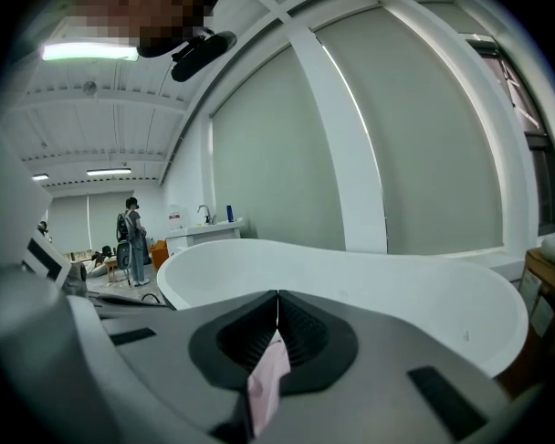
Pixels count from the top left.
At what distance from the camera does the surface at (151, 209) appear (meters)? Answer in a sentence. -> The surface at (151, 209) lies at roughly 3.757 m from the camera.
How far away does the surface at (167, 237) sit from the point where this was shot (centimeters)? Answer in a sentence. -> Seen from the camera, the surface at (167, 237) lies at a depth of 128.1 cm.
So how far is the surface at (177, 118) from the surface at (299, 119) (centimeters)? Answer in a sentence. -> The segment joining the surface at (177, 118) and the surface at (299, 119) has a length of 256.0 cm.
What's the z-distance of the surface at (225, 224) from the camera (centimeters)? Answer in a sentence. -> The range from the camera to the surface at (225, 224) is 105.3 cm.
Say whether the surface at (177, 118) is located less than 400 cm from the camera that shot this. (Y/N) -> Y
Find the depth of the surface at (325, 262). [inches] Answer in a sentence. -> The camera is separated from the surface at (325, 262) by 27.1 in.
